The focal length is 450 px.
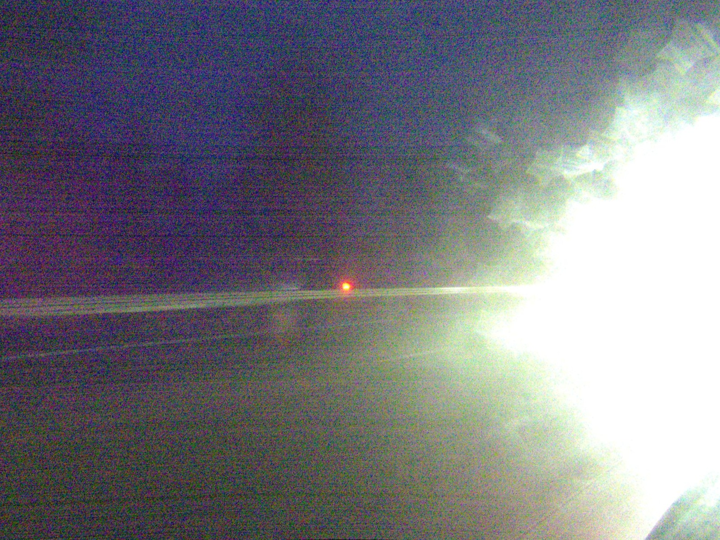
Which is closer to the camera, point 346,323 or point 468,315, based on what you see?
point 346,323

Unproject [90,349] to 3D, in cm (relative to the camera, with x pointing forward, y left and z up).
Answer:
(767, 471, -135)

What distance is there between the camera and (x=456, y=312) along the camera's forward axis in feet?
49.1

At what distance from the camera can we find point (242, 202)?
19.0m

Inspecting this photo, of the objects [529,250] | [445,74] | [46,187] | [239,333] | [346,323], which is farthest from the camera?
[529,250]

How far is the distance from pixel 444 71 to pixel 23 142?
15.1m

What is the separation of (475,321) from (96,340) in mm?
9011

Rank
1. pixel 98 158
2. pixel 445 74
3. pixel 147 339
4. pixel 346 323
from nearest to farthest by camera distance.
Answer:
pixel 445 74 < pixel 147 339 < pixel 346 323 < pixel 98 158

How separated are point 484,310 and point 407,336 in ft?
24.2

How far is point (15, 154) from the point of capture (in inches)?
577

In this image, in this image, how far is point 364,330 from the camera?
10.3 metres

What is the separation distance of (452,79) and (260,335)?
9.00m

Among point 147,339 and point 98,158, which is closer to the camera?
point 147,339

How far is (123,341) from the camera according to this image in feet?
27.1

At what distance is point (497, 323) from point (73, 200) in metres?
36.8

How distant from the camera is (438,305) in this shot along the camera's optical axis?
58.5ft

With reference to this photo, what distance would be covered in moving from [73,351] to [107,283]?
12.8 ft

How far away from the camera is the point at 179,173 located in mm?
68239

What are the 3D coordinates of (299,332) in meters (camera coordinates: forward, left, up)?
(9.83, 1.33, -1.33)

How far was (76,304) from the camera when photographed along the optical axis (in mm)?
10556

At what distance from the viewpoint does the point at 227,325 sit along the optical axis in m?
11.1

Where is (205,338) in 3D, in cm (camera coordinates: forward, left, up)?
(895, 312, -133)

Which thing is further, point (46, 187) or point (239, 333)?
point (46, 187)
